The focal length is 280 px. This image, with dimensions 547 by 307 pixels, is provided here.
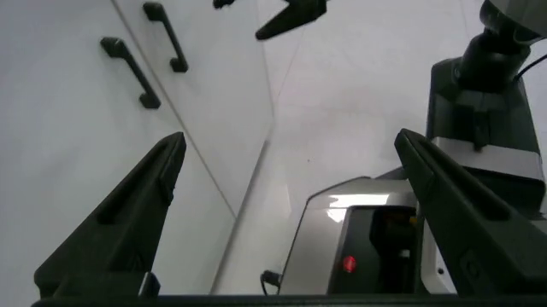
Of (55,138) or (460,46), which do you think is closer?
(55,138)

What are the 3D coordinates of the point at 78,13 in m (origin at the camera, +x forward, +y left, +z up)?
(0.279, 0.195, 0.146)

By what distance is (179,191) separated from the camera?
1.579ft

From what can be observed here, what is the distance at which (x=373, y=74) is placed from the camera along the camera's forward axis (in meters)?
1.165

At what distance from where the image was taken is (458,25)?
126.4 cm

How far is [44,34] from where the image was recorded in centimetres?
25.1

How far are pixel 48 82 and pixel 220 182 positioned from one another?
0.402m

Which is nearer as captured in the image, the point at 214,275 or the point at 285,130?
the point at 214,275

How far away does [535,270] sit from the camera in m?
0.066

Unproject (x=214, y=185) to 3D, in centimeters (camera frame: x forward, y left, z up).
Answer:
(60.3, 12.4, -6.1)

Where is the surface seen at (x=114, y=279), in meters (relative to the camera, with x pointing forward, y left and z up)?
(0.066, 0.038, -0.029)

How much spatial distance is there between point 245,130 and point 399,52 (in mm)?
881

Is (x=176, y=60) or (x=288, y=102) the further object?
(x=288, y=102)

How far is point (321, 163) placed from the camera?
96.5 cm

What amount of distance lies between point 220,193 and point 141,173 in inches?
21.65

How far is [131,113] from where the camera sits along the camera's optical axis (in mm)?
359

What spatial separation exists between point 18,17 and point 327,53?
120.3 centimetres

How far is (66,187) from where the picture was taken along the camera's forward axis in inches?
11.32

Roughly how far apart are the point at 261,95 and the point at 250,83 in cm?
9.9

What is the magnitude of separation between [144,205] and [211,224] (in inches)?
21.61

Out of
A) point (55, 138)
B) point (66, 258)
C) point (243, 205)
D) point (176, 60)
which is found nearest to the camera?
point (66, 258)

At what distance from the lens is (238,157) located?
716mm

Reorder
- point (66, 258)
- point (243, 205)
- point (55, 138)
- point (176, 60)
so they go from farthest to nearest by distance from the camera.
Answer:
point (243, 205)
point (176, 60)
point (55, 138)
point (66, 258)
